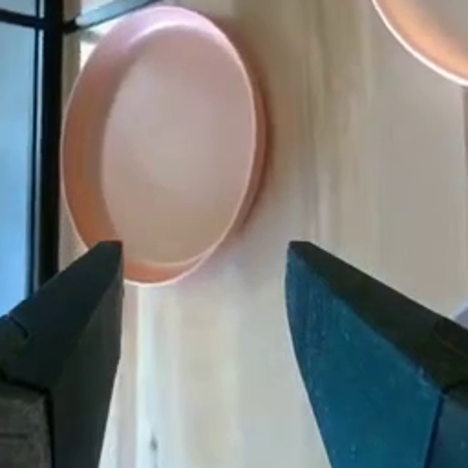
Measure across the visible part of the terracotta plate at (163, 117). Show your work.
True size ~ 18.5 cm
Opposite edges: (162, 8), (162, 282)
Size in the image = 282 - 8 = 274 px
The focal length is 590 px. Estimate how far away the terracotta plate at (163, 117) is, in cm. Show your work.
Distance = focal length * true size / size in the image = 590 * 18.5 / 274 = 39.8 cm
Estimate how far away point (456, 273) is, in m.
0.27
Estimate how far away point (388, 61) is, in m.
0.30
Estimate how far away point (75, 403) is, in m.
0.07
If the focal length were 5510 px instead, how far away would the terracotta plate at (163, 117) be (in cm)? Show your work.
Distance = focal length * true size / size in the image = 5510 * 18.5 / 274 = 372.0 cm
